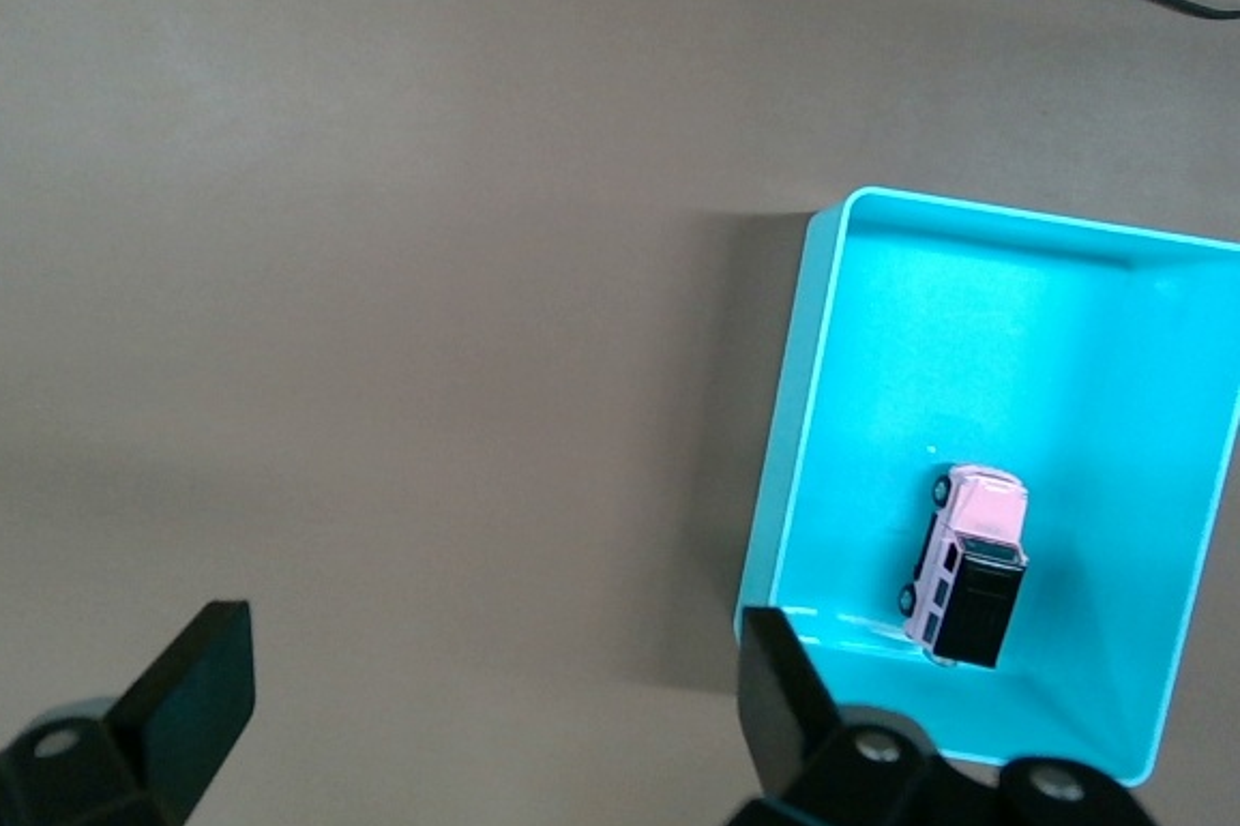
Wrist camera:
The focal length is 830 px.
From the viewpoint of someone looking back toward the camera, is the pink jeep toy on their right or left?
Left
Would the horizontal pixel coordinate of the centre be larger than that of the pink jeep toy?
No
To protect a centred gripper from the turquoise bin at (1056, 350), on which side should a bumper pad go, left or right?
Right
